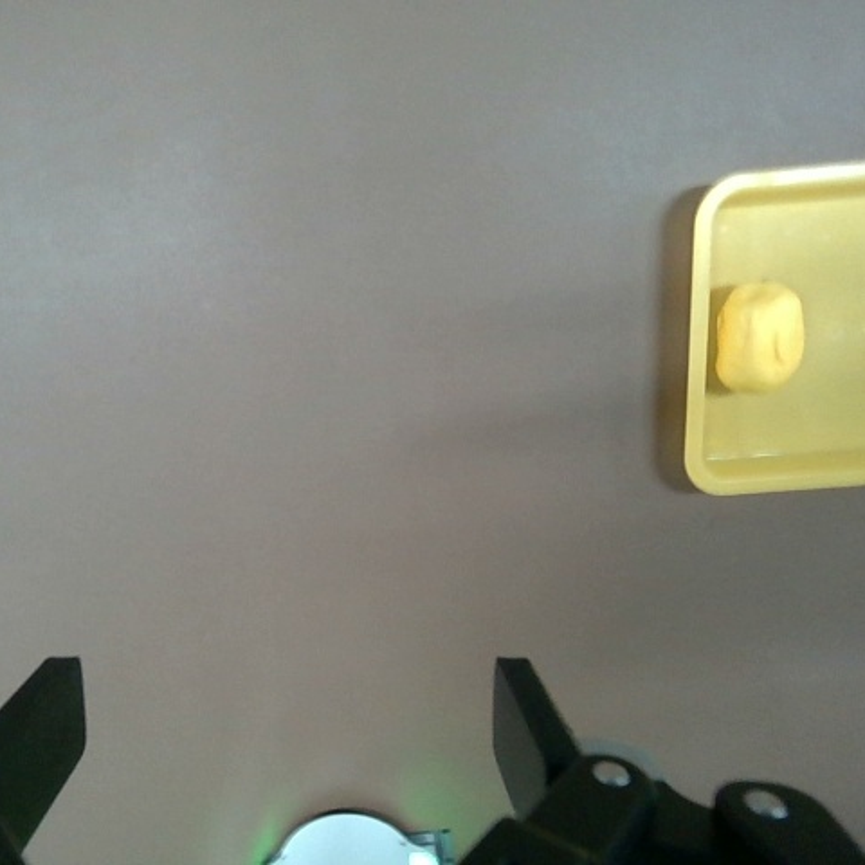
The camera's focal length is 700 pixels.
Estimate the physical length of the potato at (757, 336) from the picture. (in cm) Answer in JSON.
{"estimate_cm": 8.9}
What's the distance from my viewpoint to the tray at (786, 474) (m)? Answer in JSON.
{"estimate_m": 0.591}
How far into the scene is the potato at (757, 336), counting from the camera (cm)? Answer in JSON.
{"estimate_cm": 54.4}
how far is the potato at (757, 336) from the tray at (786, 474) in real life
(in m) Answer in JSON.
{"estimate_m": 0.132}
